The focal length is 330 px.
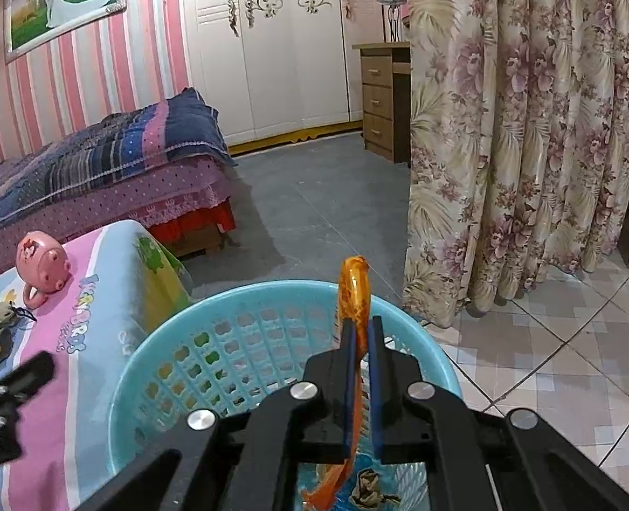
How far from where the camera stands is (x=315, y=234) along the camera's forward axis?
1344mm

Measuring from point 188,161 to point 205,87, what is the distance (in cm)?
142.0

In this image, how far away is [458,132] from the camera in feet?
1.647

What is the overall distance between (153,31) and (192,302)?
9.147ft

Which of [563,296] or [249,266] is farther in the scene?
[249,266]

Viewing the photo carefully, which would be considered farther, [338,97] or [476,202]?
[338,97]

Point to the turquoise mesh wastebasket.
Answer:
(170, 371)

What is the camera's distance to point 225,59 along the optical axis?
79.62 inches

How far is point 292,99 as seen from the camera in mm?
2348

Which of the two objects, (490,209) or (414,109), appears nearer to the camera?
(414,109)

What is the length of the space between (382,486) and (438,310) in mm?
526

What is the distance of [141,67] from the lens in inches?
89.63

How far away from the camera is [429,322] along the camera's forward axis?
851mm

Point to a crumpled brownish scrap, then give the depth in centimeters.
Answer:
(372, 484), 26.5 centimeters

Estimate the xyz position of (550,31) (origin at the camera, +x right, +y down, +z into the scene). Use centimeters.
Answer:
(44.6, -44.2, 41.5)

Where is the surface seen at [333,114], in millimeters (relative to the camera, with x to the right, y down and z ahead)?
(135, -1138, 2510)

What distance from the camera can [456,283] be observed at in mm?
698

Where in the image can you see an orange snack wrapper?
[353,296]

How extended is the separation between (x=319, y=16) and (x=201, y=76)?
99.4 cm

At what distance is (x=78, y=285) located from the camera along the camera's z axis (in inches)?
13.97
